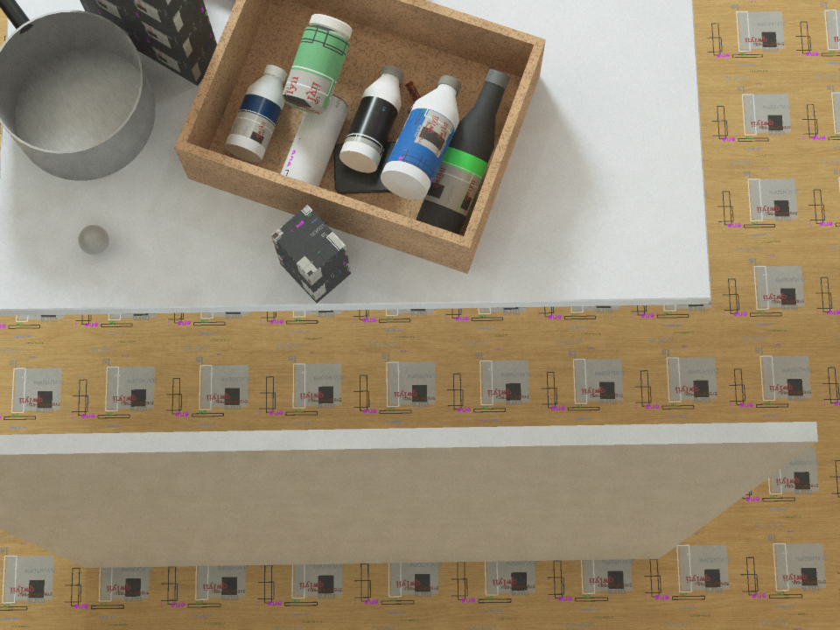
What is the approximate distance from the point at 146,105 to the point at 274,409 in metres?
0.806

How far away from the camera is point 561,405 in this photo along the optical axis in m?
2.784

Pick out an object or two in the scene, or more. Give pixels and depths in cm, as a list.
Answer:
- box (311, 254): 200.3 cm
- pot (73, 93): 219.4 cm

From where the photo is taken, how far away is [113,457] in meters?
1.622

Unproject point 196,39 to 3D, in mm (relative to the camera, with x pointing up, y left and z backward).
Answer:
(360, 293, -2100)

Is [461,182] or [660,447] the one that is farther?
[461,182]

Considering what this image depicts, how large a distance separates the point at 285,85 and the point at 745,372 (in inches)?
43.06

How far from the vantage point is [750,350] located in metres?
2.805

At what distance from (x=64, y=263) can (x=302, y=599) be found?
835mm

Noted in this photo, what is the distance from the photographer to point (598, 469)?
5.735ft

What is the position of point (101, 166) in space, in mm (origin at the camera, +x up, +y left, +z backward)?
(197, 422, -2130)

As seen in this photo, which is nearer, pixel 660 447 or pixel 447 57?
pixel 660 447

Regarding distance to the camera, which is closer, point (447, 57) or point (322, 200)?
point (322, 200)

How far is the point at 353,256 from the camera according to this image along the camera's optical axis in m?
2.137

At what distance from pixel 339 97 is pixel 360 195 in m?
0.134

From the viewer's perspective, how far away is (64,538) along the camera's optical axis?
7.548 feet

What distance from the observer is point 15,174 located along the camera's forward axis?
2170 millimetres

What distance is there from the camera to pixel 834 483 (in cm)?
274.6
